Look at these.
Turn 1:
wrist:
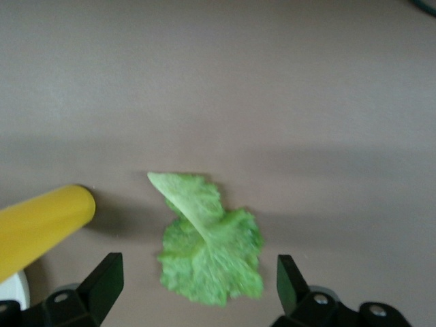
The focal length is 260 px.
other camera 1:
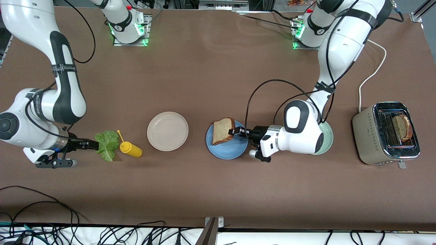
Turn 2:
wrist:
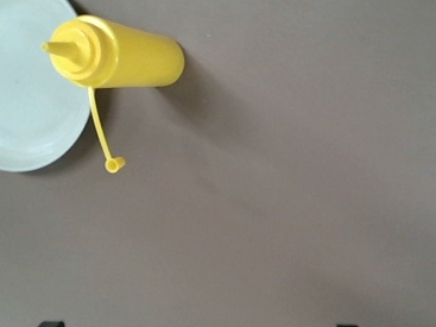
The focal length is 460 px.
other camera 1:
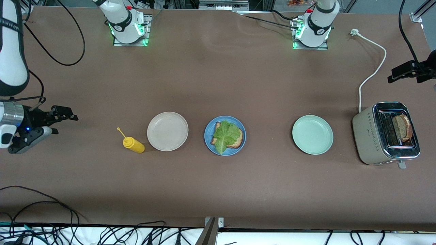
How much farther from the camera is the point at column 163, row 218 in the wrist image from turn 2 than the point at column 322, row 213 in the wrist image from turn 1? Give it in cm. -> 17.4 cm.
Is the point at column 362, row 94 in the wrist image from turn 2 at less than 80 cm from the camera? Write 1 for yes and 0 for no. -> 1
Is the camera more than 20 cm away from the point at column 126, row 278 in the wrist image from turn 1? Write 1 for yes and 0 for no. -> 1
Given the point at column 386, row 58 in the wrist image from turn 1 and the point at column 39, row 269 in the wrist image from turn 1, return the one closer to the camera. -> The point at column 386, row 58 in the wrist image from turn 1.
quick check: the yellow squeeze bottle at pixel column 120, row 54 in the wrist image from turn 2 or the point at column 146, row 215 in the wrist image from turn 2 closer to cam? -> The yellow squeeze bottle at pixel column 120, row 54 in the wrist image from turn 2.
